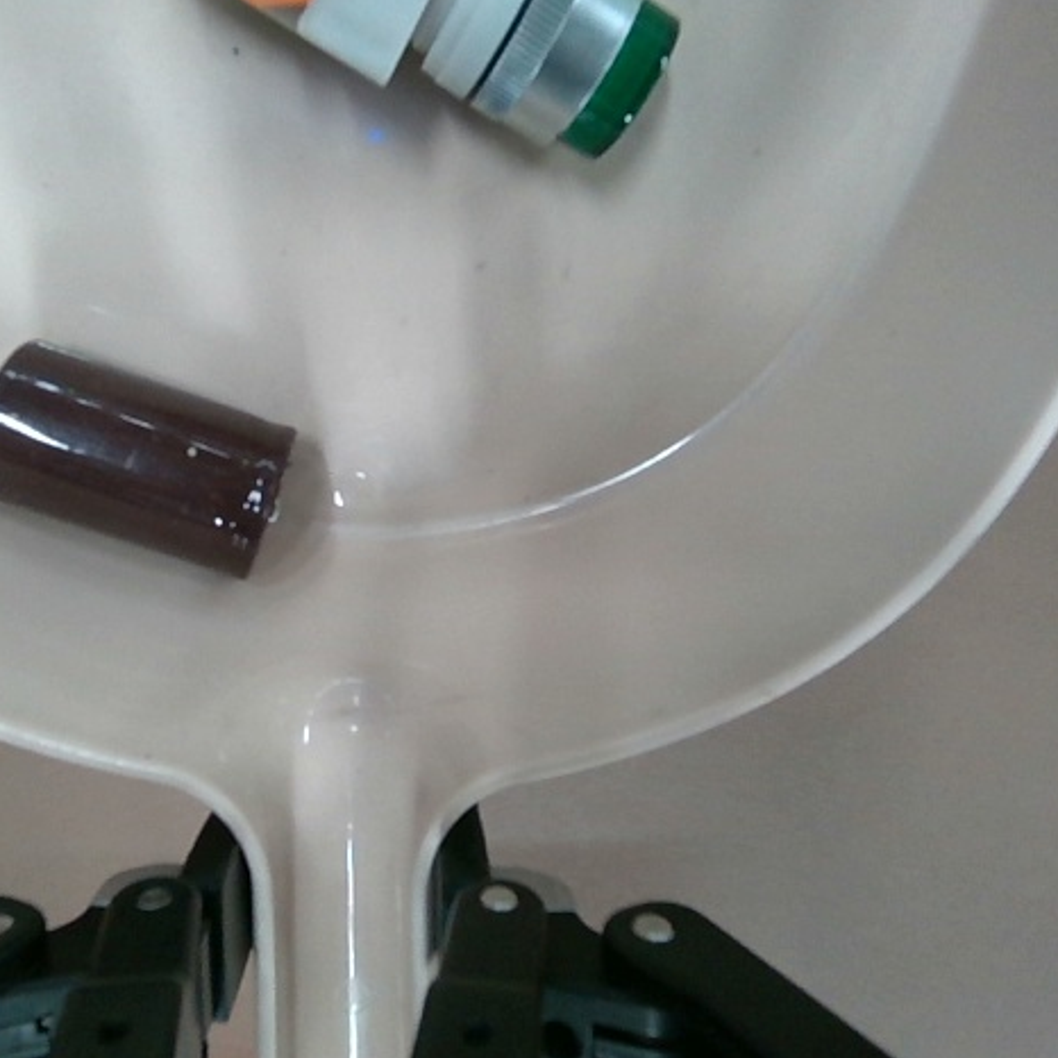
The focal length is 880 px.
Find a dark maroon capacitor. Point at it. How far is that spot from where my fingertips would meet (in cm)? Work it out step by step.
Where the fingertips would meet: pixel (346, 864), depth: about 16.4 cm
Dark maroon capacitor: pixel (105, 448), depth: about 15.9 cm
Forward = object depth - fingertip depth = 15.9 - 16.4 = -0.5 cm
Right of the fingertips: about -4.3 cm
Down from the fingertips: about -7.7 cm
Distance = sqrt(forward^2 + right^2 + down^2) = sqrt((-0.5)^2 + (-4.3)^2 + (-7.7)^2) = 8.8 cm
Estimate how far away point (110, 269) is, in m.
0.160
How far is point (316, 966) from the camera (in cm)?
13.2
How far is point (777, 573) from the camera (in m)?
0.140
